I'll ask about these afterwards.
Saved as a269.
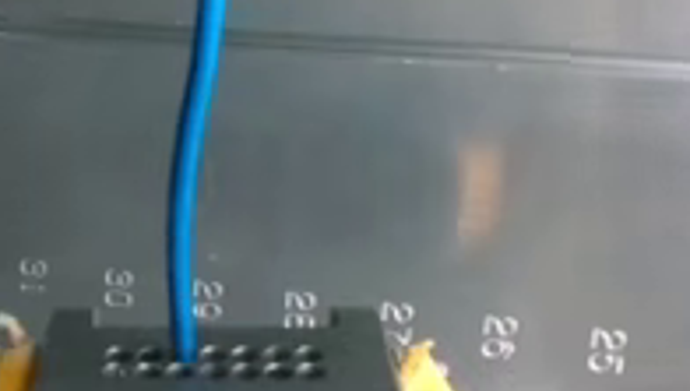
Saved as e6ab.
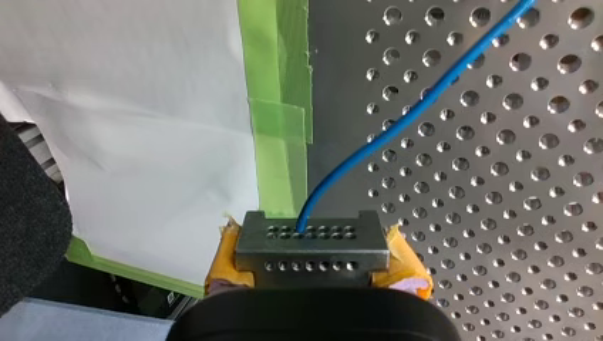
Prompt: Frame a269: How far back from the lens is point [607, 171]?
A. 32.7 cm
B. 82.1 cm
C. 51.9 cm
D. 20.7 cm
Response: D. 20.7 cm

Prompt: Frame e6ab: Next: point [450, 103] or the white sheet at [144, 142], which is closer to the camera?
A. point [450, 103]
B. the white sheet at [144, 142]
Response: A. point [450, 103]

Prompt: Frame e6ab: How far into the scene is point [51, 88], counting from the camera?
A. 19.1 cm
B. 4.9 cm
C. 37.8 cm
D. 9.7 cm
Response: C. 37.8 cm

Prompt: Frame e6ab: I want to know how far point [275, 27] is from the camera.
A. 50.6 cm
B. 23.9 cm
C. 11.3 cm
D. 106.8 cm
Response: B. 23.9 cm

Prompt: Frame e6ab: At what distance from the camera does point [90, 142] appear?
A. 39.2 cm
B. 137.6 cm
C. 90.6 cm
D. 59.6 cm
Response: A. 39.2 cm

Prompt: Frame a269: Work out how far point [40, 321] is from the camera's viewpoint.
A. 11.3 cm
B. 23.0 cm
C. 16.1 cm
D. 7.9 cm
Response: B. 23.0 cm

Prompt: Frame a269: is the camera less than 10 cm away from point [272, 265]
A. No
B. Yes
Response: A. No

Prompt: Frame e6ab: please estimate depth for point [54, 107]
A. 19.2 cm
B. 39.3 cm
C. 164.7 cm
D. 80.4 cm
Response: B. 39.3 cm

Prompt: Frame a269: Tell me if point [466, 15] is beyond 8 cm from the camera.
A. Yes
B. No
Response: A. Yes

